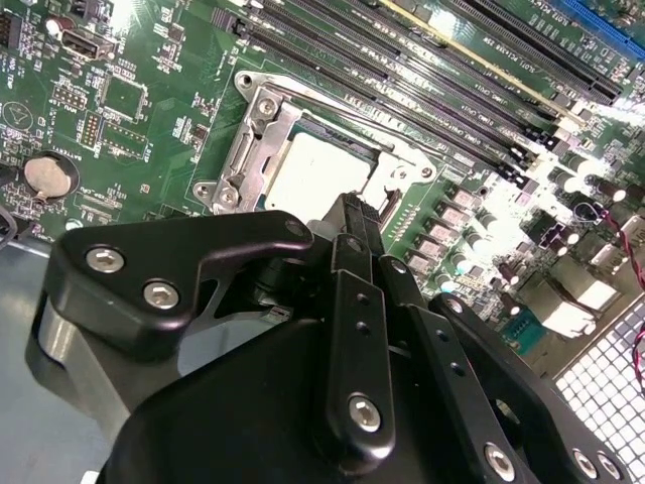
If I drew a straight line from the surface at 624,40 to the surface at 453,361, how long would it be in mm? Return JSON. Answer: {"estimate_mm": 159}
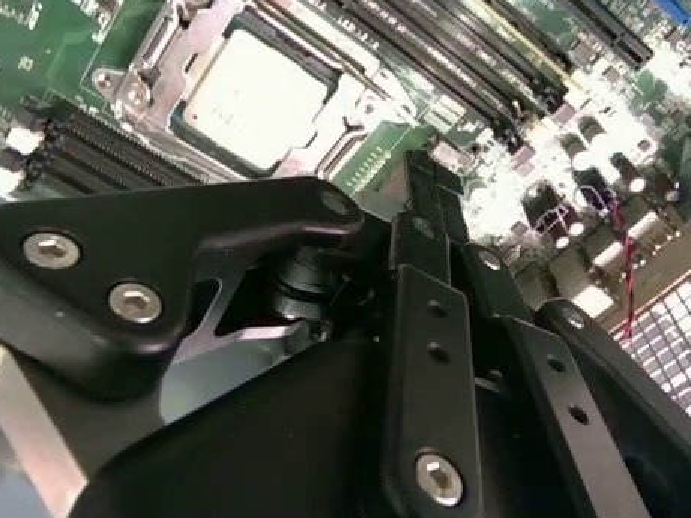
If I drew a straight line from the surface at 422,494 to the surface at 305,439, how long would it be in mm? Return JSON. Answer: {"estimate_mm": 16}
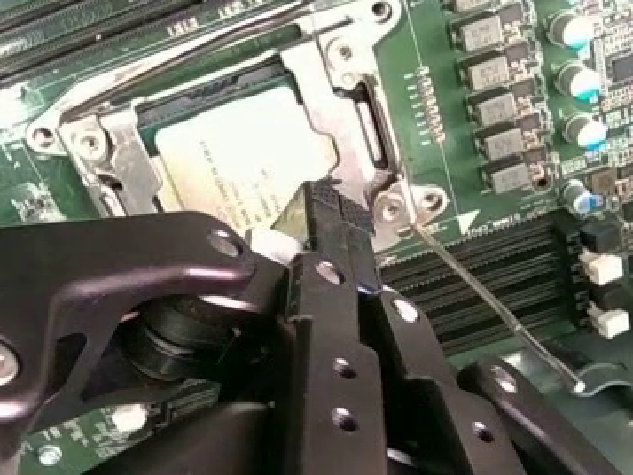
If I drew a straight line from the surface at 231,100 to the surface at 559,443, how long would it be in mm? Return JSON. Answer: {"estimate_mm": 113}
